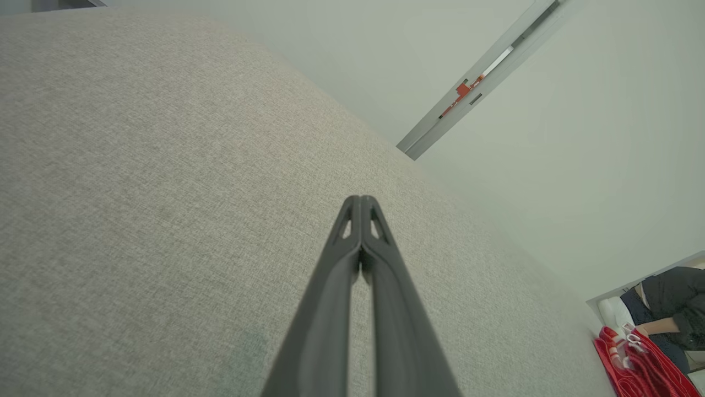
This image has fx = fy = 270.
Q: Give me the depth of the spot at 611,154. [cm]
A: 69.8 centimetres
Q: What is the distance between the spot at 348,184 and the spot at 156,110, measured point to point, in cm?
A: 17.9 centimetres
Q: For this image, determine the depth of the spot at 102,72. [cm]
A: 20.1 centimetres
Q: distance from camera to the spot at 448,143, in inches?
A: 29.8 inches
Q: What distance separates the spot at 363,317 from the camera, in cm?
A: 20.1 centimetres
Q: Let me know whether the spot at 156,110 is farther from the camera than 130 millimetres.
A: Yes
